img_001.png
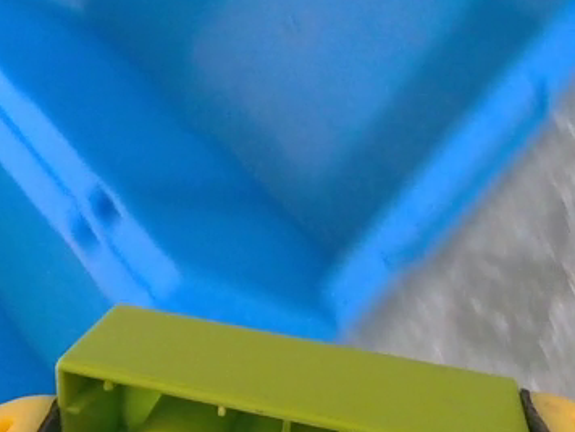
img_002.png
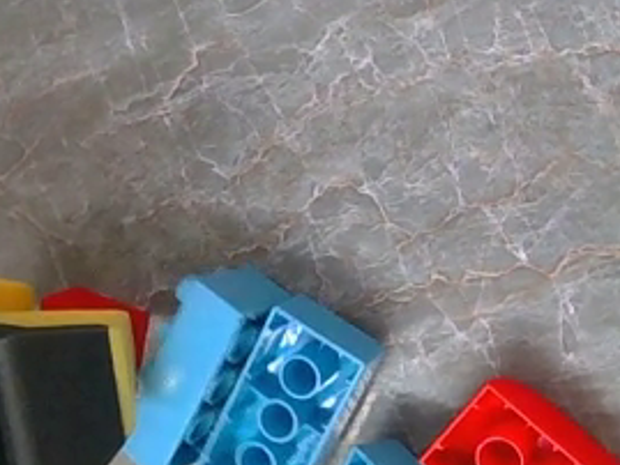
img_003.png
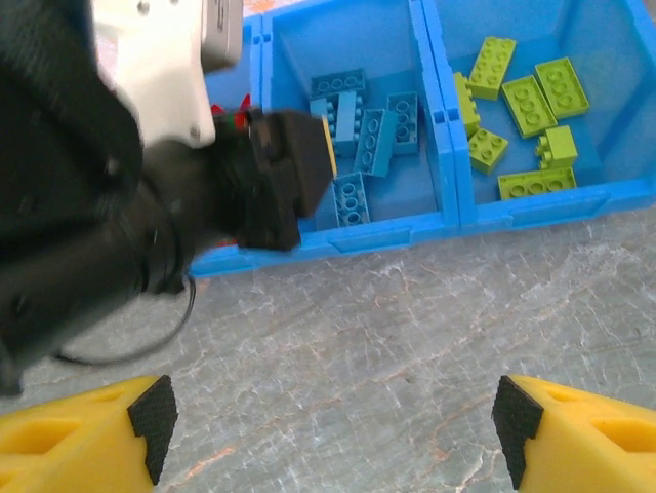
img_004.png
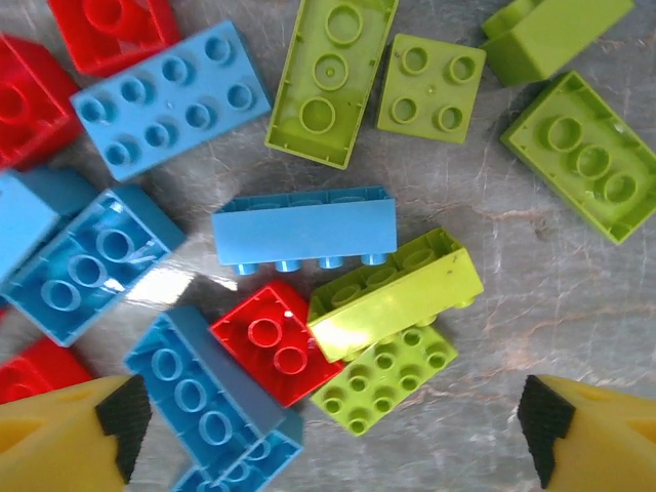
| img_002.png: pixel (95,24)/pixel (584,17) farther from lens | pixel (95,24) |
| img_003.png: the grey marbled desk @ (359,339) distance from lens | 37.5 cm |
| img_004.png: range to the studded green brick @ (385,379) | 18.0 cm |
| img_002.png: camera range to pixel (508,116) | 24.9 cm |
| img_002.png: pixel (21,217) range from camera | 32.2 cm |
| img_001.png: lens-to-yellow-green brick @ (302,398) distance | 8.2 cm |
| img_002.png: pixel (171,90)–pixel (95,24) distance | 3.7 cm |
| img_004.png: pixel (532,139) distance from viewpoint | 15.1 cm |
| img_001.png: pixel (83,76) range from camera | 24.8 cm |
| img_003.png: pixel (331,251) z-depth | 37.1 cm |
